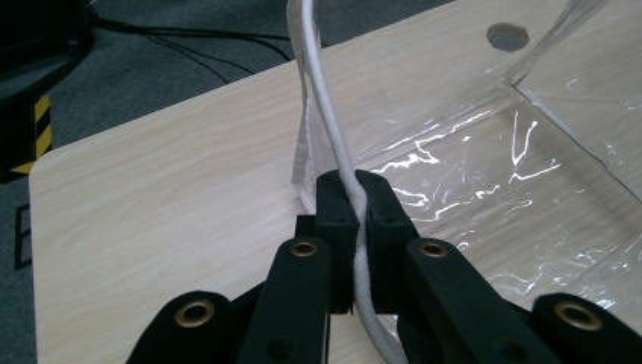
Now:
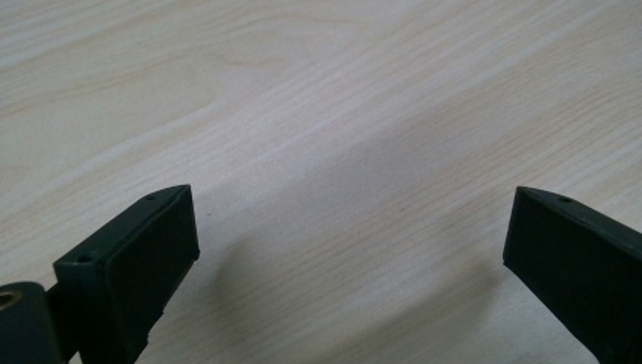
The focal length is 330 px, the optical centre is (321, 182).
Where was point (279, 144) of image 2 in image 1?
out of view
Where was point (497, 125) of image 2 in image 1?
out of view
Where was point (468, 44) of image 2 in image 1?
out of view
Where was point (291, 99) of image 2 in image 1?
out of view
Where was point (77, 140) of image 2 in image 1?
out of view
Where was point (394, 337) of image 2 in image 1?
out of view
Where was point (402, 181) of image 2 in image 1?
out of view
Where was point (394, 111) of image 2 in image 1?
out of view
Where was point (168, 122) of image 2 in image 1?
out of view
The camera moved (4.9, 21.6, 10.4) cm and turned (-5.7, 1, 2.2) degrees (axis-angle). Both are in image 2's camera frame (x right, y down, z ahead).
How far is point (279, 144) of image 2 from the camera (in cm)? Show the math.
Same point in image 1: out of view, so can't triangulate
Estimated depth ≈ 12.4 cm
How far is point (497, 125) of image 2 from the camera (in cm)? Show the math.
Same point in image 1: out of view, so can't triangulate
Estimated depth ≈ 12.3 cm
